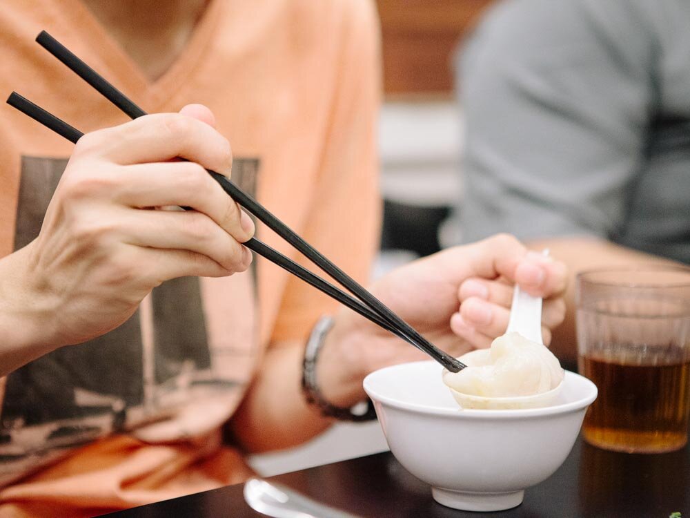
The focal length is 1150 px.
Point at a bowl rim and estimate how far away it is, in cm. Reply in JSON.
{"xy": [483, 411], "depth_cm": 51.0}
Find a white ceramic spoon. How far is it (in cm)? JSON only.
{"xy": [529, 331], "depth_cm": 62.9}
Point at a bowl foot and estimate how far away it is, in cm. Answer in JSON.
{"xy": [477, 500], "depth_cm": 53.9}
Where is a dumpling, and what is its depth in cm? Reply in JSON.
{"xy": [506, 369], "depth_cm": 54.4}
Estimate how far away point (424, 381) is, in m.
0.603
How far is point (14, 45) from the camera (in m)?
0.660
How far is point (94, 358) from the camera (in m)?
0.692
